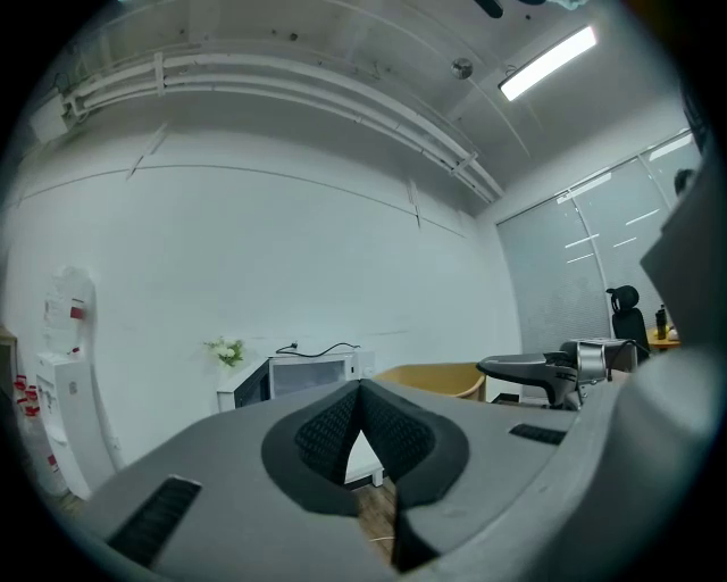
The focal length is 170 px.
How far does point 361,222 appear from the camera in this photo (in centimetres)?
136.5

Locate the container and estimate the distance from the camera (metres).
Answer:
(437, 379), 0.237 metres

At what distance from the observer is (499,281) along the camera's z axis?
7.043 feet

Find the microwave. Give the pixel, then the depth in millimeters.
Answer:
[301, 374], 666 millimeters

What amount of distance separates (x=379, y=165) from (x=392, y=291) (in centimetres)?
150.8

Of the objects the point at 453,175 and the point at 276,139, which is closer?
the point at 276,139

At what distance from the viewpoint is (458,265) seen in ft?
6.169

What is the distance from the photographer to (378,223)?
1.448 m

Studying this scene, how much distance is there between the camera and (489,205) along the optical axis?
2.301m

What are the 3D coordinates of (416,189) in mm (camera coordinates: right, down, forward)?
(628, -1237, 1878)

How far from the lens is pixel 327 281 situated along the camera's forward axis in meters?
1.108

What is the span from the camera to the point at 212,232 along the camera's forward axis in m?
0.831

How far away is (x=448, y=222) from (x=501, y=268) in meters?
1.093

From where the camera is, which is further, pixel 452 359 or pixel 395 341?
pixel 452 359

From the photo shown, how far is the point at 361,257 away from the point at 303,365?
2.816 feet

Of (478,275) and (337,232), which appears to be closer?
(337,232)

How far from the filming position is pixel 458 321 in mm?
1626

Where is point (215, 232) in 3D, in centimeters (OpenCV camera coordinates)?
(-93.1, -35.9, 83.8)

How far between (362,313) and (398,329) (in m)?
0.313
